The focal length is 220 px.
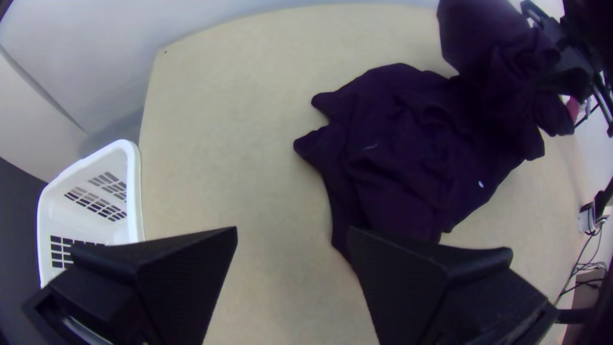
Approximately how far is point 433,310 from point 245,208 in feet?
0.685

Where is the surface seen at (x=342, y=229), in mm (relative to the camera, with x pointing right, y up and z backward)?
(51, -52, -210)

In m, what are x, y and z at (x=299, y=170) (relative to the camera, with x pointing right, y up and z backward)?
(0.009, 0.007, -0.241)

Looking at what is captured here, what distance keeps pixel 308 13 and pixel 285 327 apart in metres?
0.506

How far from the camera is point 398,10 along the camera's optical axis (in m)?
0.352

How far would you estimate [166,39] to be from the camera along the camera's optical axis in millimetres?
353

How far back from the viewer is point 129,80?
399 mm

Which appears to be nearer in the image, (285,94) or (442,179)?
(442,179)

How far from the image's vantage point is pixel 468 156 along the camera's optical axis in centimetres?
20.6

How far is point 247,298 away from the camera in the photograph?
0.200 m

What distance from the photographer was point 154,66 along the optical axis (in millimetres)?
338

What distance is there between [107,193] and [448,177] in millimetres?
592

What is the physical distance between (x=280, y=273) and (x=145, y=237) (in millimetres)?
175

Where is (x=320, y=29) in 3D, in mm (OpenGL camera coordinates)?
(52, 263, -326)

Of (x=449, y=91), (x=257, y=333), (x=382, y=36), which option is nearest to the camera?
(x=257, y=333)

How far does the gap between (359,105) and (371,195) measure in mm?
99

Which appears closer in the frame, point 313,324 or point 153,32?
point 313,324

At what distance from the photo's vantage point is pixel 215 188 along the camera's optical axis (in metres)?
0.242

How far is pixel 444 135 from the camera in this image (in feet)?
0.690

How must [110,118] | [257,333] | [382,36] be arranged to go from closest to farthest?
[257,333] < [382,36] < [110,118]

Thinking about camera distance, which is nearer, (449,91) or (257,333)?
(257,333)

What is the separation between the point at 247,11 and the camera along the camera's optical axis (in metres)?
0.363

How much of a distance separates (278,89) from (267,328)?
0.291 meters
